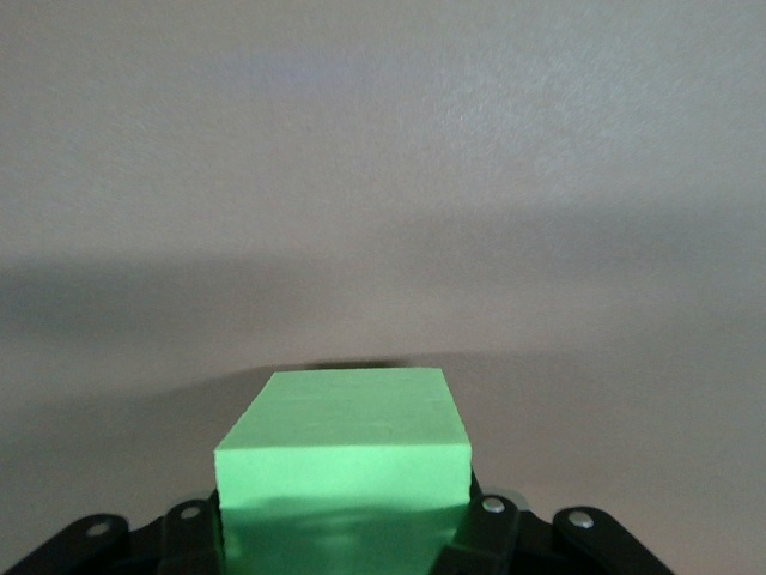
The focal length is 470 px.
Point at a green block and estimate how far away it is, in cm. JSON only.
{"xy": [344, 466], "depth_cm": 11.2}
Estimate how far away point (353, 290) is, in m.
0.18
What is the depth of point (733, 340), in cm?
20.5
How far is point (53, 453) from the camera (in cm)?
18.6
